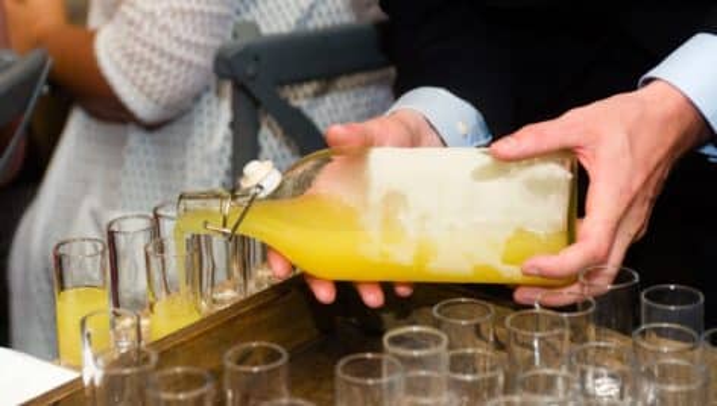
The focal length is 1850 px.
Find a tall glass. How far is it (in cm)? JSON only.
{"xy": [78, 291], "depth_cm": 135.4}
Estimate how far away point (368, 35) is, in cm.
194.6
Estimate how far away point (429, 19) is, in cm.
161.1
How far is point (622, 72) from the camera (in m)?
1.520
